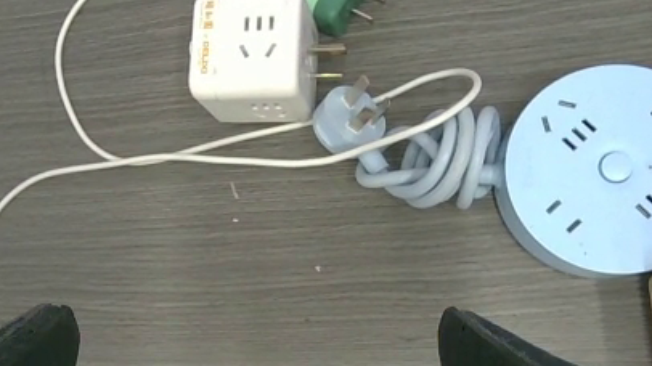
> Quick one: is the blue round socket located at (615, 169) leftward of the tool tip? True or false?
False.
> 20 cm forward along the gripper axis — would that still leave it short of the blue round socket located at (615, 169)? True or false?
False.
